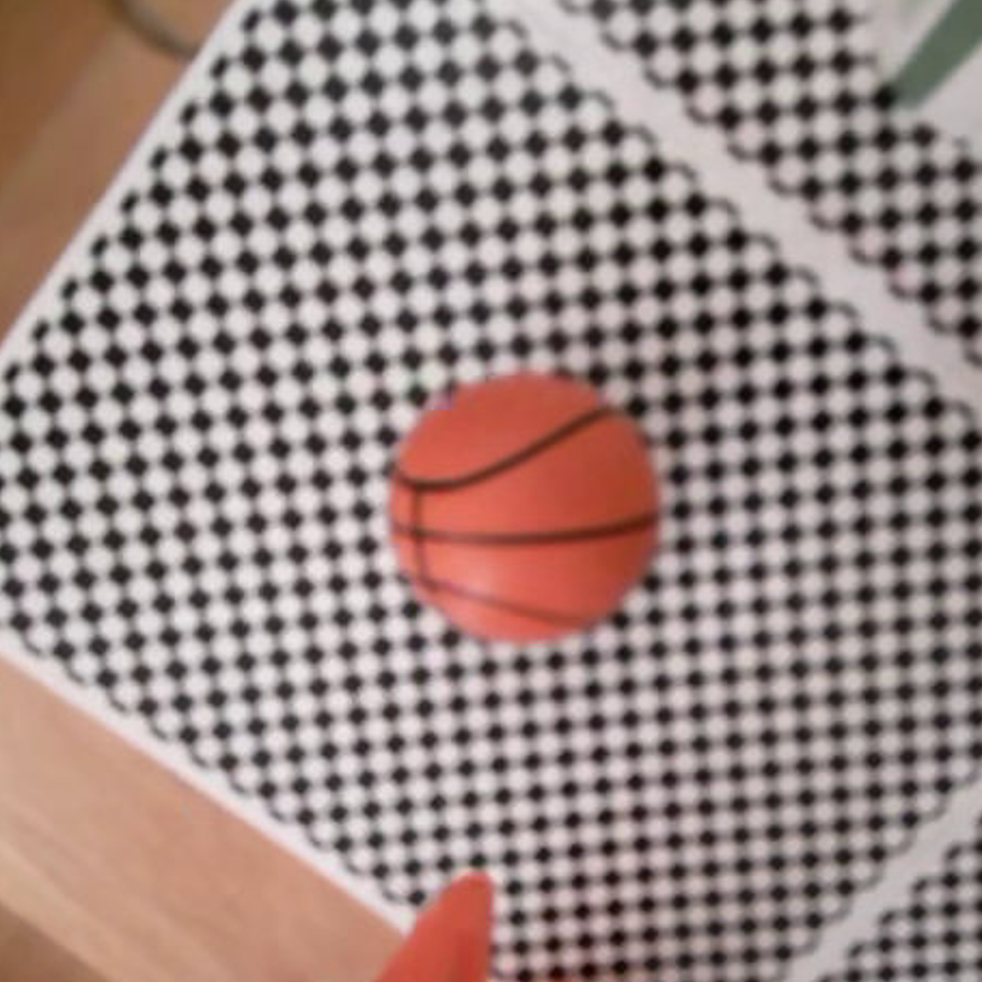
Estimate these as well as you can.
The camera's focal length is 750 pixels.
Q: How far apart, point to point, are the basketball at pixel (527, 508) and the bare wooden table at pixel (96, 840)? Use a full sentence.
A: From the basketball to the bare wooden table it is 183 mm.
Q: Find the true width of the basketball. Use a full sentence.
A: The true width of the basketball is 56 mm.
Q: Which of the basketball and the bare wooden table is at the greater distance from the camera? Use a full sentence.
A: Given the basketball and the bare wooden table, the farther one from the lens is the bare wooden table.
